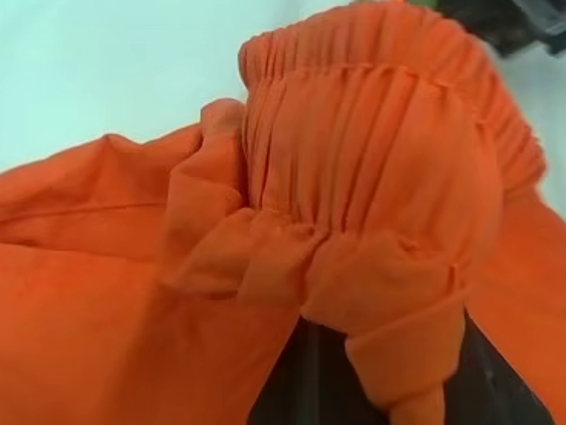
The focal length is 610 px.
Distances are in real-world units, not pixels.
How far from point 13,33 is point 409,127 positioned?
335 millimetres

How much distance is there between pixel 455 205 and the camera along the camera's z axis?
2.59 inches

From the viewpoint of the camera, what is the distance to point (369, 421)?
0.203ft

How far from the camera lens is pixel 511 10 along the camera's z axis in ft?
0.902

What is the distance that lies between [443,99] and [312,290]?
0.088 ft

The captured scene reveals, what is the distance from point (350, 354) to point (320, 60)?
1.45 inches

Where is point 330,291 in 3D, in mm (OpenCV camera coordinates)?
(5, 9, 66)

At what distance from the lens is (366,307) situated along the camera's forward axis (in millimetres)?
64

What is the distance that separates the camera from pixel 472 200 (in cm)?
6.6

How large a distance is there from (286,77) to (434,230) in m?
0.029

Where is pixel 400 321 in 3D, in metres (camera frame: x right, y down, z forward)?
(0.012, 0.011, 0.063)

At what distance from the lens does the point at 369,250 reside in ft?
0.212

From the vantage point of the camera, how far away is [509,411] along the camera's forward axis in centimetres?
6.2

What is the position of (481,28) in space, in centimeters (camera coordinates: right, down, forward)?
(9.6, -8.9, 28.9)

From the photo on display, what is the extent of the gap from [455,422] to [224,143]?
52 mm

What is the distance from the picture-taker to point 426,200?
66 millimetres

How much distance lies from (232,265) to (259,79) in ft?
0.086

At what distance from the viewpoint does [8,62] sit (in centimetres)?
33.2
